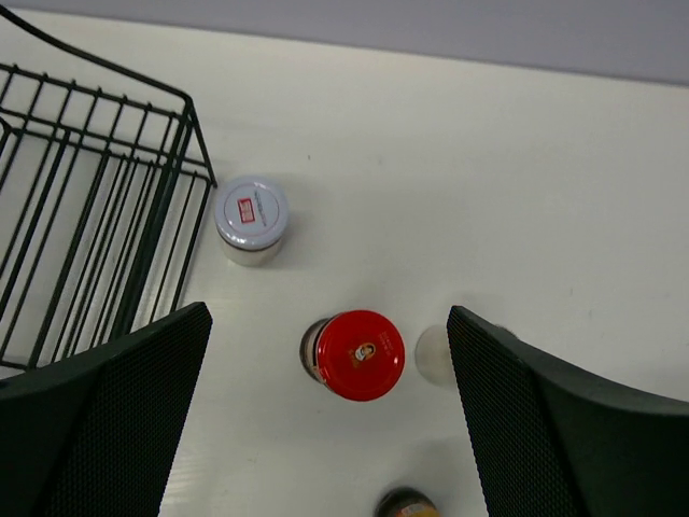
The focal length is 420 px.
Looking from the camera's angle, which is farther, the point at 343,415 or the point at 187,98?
the point at 343,415

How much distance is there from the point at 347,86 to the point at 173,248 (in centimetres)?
26.8

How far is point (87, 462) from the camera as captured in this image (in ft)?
0.269

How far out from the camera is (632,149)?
559 mm

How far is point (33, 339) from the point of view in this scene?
37.7cm

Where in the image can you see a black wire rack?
[86,205]

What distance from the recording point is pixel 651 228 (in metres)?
0.543

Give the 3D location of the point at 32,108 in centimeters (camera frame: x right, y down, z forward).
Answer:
(-30.3, -14.9, 40.6)

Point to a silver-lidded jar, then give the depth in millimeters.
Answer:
(250,219), 344 millimeters

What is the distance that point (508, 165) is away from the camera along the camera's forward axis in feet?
1.692

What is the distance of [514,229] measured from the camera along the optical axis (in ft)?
1.642

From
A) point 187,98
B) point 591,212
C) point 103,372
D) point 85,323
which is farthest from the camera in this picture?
point 591,212

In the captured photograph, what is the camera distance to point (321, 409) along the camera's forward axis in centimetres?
41.8

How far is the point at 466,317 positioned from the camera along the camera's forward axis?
0.427 feet

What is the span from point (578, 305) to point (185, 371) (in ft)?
1.630

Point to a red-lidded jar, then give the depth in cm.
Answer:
[357, 354], 30.2 cm

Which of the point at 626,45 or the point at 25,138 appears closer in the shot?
the point at 25,138

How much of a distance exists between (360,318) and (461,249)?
0.221 m

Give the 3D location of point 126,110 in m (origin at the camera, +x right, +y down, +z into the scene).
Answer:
(-0.226, -0.158, 0.436)

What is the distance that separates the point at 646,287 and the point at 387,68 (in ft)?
1.388
